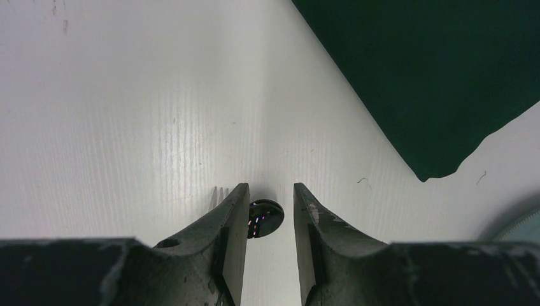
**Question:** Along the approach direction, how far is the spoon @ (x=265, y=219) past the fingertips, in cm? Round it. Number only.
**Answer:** 4

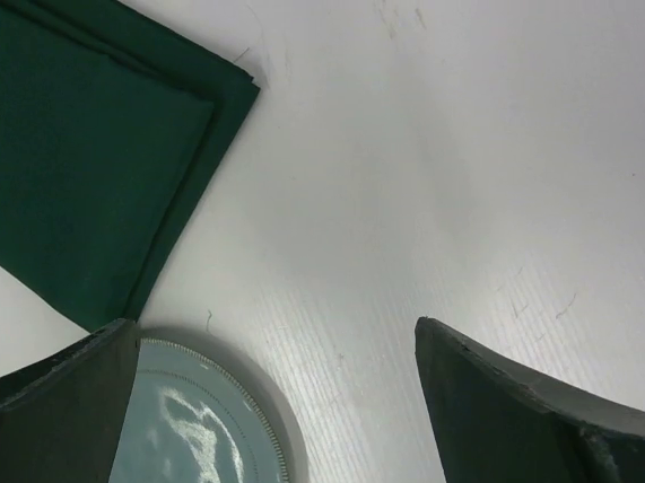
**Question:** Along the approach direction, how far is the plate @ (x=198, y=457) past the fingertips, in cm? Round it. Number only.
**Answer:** 5

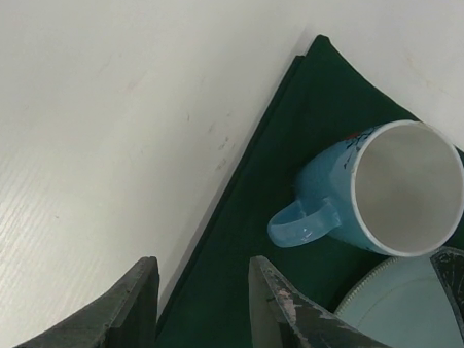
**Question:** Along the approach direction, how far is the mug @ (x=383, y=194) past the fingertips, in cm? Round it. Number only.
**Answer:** 14

